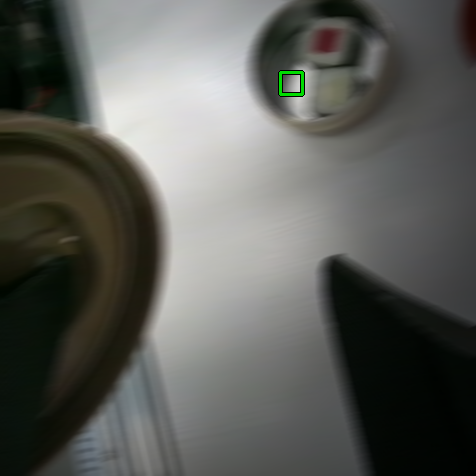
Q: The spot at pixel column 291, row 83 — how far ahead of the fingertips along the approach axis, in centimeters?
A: Close to 27.8 cm.
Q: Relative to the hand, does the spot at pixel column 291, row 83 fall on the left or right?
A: The spot at pixel column 291, row 83? right.
